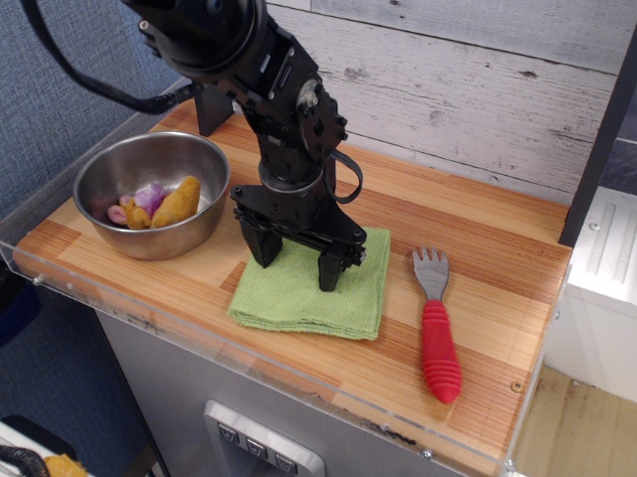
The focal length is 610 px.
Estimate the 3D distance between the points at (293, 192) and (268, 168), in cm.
2.2
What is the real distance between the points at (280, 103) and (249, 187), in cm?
13.4
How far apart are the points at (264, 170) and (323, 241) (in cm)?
7.3
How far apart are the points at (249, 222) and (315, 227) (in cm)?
5.2
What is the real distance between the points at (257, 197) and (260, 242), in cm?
3.6
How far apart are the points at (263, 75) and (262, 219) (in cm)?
15.6
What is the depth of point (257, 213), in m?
0.42
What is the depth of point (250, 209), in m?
0.43
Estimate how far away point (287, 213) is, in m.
0.39
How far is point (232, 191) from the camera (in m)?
0.42
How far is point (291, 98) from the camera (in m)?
0.30
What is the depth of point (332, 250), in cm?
40.7
